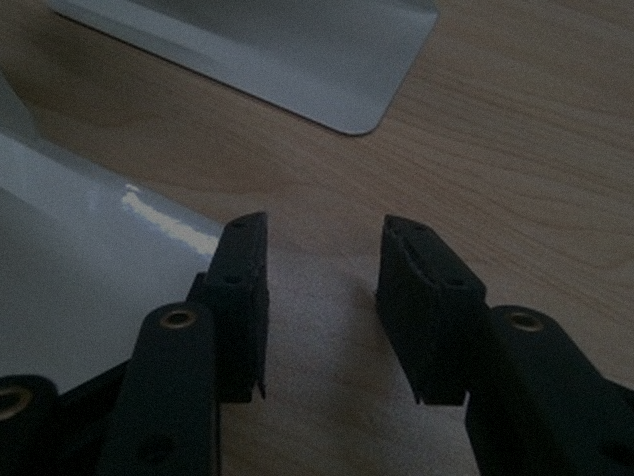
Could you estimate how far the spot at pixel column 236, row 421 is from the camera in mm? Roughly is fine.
94 millimetres.
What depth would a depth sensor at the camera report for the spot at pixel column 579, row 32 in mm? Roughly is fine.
193 millimetres.
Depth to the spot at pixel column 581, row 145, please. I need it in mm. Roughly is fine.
156 millimetres.
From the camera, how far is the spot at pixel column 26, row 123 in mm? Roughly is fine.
127 millimetres.
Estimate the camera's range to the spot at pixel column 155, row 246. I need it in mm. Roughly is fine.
113 millimetres.
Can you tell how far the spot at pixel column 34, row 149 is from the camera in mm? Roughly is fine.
123 millimetres.
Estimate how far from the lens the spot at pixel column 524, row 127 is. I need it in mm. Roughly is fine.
157 millimetres.
